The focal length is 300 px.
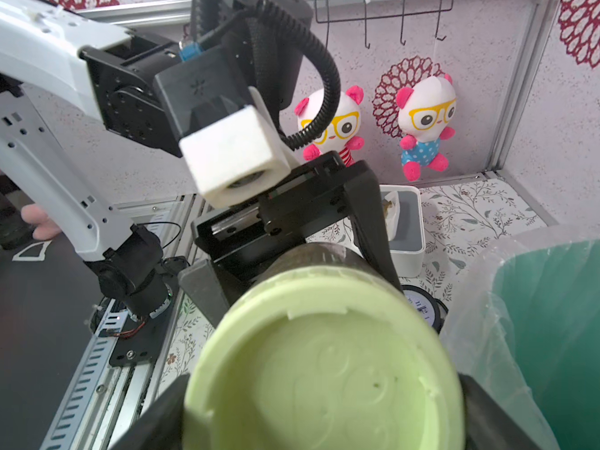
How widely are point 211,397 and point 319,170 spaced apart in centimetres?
12.7

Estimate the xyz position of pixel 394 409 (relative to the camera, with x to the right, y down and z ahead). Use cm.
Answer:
(2.6, 4.6, 7.9)

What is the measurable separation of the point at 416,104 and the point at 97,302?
695 mm

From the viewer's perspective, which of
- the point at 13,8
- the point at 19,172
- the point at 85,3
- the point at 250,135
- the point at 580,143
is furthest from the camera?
the point at 85,3

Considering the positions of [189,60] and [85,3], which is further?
[85,3]

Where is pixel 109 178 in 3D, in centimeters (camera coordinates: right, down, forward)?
(-45.4, -10.5, 76.6)

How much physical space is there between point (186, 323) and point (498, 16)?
2.572 feet

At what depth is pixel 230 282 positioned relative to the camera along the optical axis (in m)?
0.18

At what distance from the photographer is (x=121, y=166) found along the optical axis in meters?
0.75

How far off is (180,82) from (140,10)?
1.852 feet

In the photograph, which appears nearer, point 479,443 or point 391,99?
point 479,443

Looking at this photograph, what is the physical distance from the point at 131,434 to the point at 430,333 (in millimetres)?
75

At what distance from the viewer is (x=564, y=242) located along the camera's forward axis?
198 millimetres

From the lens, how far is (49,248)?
709 millimetres

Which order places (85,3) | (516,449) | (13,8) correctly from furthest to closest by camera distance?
(85,3)
(13,8)
(516,449)

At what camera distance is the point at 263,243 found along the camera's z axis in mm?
182

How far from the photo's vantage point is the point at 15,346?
0.54m

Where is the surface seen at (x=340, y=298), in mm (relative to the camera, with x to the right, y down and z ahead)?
(10, 17, 72)

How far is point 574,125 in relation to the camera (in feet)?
1.70

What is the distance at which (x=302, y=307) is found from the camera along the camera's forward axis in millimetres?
73

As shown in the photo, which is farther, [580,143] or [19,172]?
[580,143]

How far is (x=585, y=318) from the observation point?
8.91 inches

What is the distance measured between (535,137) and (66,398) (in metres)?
0.95
